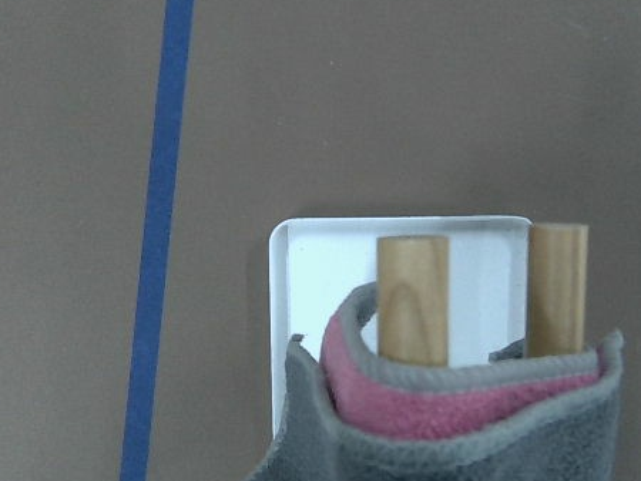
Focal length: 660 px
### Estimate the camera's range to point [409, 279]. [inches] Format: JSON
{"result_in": 5.1}

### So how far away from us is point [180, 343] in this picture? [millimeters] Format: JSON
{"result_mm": 264}

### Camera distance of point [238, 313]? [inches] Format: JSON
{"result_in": 10.4}

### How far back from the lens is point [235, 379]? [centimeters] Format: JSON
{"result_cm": 26.5}

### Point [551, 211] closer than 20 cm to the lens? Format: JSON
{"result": false}

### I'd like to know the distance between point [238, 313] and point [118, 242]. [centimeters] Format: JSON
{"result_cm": 5.3}

